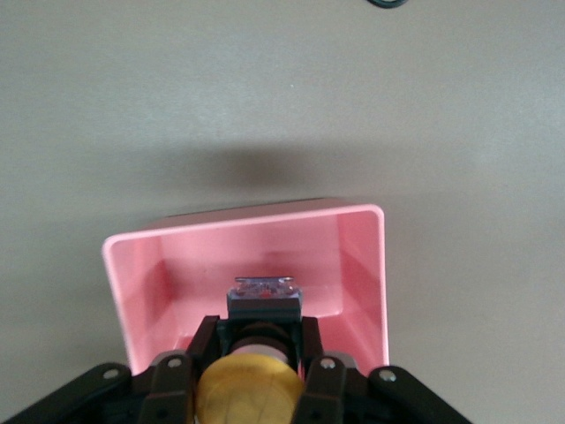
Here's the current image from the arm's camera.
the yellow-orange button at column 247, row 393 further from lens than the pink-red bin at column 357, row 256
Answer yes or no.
No
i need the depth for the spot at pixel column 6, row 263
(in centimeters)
Approx. 23.5 centimeters
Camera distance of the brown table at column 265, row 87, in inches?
Approx. 9.2 inches
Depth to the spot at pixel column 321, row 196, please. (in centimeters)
Approx. 25.2 centimeters
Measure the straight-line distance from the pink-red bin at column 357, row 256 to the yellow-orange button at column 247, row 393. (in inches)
Approx. 5.4 inches
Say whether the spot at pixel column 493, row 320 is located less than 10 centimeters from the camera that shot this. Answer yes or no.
No
